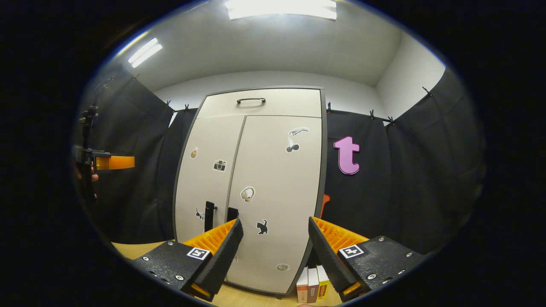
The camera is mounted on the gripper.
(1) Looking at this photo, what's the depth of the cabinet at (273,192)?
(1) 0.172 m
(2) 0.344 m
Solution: 2
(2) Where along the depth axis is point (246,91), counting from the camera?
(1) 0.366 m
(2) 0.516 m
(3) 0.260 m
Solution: 2
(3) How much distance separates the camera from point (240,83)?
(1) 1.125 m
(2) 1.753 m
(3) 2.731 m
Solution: 2
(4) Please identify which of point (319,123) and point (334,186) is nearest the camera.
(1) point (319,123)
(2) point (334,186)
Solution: 1
